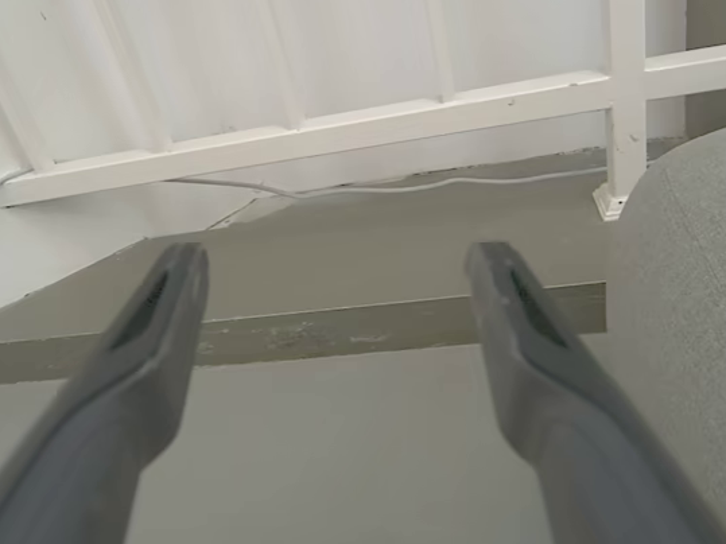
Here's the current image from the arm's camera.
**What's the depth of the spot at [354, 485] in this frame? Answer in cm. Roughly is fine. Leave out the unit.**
68

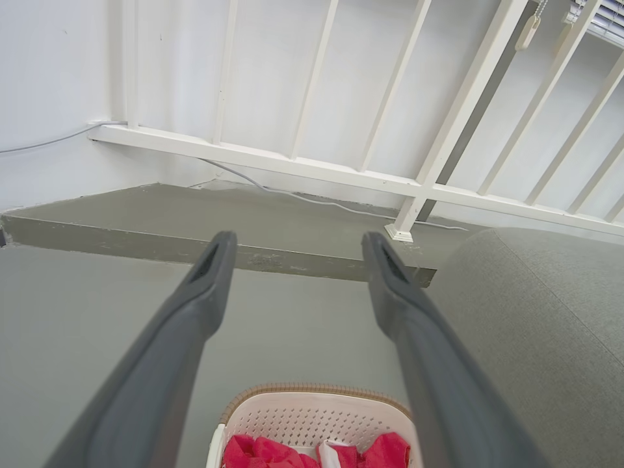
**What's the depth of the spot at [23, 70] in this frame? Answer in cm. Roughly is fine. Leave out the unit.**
50

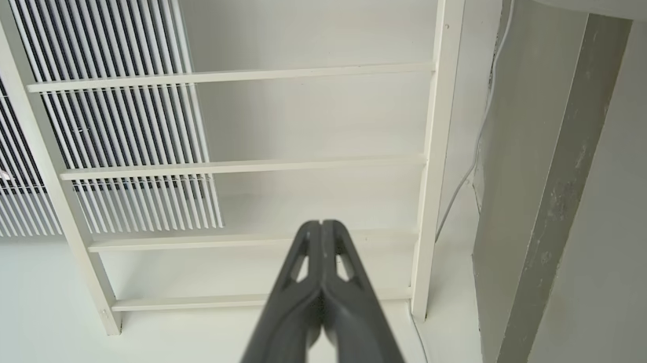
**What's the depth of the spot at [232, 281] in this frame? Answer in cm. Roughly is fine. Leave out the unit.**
104

